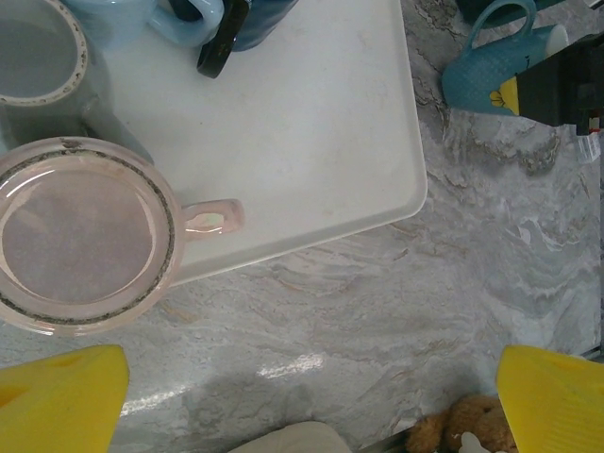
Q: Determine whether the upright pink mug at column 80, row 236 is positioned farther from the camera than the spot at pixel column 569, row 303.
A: no
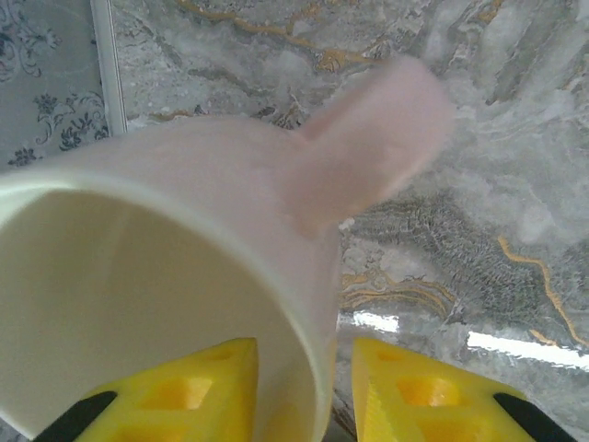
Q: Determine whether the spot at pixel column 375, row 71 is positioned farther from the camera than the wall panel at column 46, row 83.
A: no
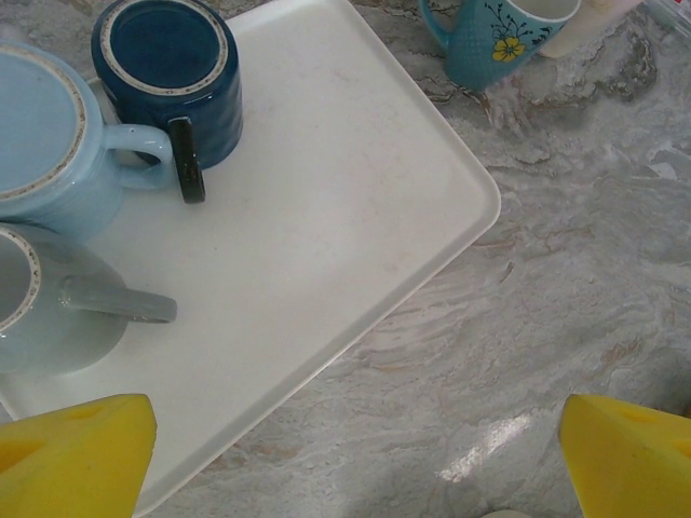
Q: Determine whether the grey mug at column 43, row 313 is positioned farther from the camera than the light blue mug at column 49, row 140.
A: no
